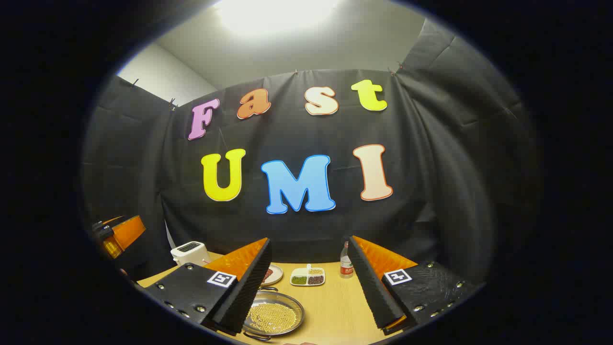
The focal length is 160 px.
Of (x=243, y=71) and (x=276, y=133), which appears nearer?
(x=276, y=133)

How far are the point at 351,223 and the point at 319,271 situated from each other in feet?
1.040

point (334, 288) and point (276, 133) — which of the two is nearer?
point (334, 288)

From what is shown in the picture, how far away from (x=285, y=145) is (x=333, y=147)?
9.86 inches

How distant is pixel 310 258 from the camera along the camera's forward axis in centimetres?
71.0

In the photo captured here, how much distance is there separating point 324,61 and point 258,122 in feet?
6.083

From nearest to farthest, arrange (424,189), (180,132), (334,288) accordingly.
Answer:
(334,288) → (424,189) → (180,132)

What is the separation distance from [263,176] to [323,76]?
2.735 feet

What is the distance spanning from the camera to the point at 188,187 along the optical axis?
29.77 inches

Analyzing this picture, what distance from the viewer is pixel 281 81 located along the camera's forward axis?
2.752 feet

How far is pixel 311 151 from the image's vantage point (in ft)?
2.524

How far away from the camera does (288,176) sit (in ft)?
2.505

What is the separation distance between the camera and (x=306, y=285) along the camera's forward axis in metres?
0.505

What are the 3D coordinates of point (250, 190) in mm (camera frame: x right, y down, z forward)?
(-299, 85, 769)

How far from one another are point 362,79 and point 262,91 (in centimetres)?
68.1

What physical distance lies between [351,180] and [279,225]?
44.4cm

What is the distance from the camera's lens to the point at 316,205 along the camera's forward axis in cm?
73.6

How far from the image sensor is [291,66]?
1717mm

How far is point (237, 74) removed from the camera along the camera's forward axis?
168.3 cm

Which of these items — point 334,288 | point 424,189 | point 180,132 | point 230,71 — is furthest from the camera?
point 230,71

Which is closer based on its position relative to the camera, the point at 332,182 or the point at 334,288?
the point at 334,288

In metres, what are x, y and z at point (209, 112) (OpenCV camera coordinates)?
(-0.702, -0.516, 0.841)

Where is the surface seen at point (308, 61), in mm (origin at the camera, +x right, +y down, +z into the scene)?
(16, -1895, 1645)
